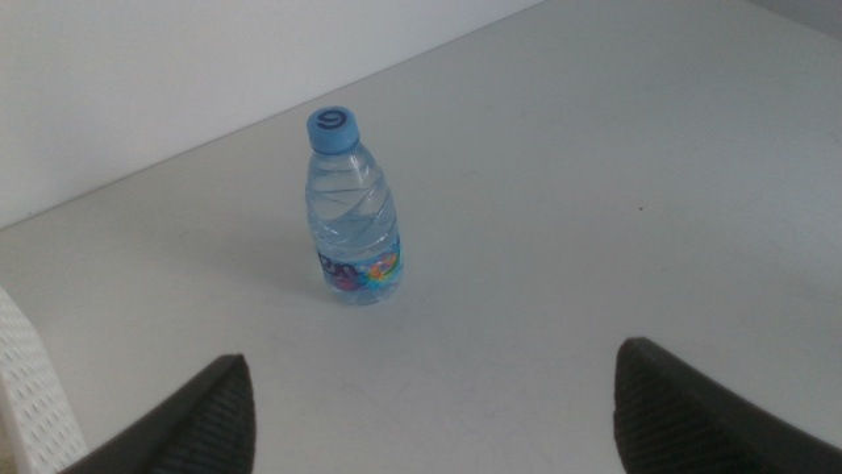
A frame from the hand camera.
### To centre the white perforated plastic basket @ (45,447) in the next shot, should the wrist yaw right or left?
left

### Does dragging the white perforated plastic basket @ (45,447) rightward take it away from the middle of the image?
no

